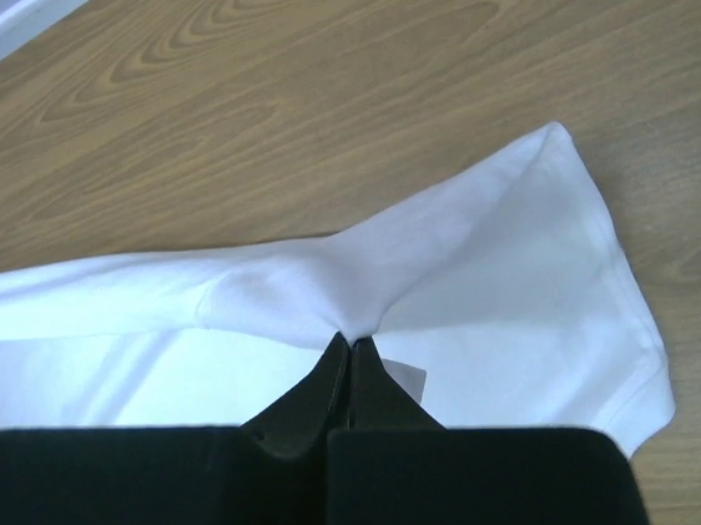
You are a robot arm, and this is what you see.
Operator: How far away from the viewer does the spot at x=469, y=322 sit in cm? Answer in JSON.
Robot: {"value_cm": 28.9}
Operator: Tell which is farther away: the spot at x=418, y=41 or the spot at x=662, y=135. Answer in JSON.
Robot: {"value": "spot at x=418, y=41"}
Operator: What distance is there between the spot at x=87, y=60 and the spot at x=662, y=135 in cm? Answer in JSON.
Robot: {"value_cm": 41.5}
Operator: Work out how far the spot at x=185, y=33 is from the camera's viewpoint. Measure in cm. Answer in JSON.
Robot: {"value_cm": 36.0}
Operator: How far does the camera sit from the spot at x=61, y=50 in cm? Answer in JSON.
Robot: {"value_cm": 41.6}
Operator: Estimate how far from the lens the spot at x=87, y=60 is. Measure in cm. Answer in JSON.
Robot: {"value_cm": 40.5}
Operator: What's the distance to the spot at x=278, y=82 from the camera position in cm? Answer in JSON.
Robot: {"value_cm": 33.0}
